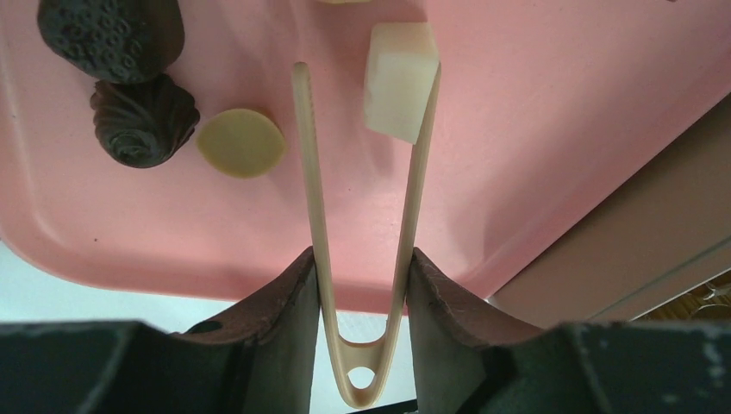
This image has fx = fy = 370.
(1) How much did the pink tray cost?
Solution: I can't tell the tray's price from the photo.
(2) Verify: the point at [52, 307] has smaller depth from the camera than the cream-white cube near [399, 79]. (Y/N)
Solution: N
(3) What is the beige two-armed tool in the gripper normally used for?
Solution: Gripping
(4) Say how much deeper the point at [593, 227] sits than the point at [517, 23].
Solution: The depth of the point at [593, 227] exceeds that of the point at [517, 23] by 57 mm.
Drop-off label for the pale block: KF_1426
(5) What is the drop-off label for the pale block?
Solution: The drop-off label for the pale block is KF_1426.
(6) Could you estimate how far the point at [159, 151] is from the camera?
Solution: Seen from the camera, the point at [159, 151] lies at a depth of 108 mm.
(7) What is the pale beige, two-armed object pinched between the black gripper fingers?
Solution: A pair of tongs
